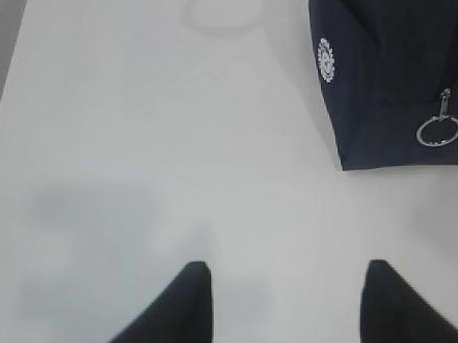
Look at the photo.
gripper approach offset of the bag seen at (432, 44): 21.0 centimetres.
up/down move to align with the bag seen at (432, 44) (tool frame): Up by 3.2 centimetres.
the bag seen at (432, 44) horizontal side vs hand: Right.
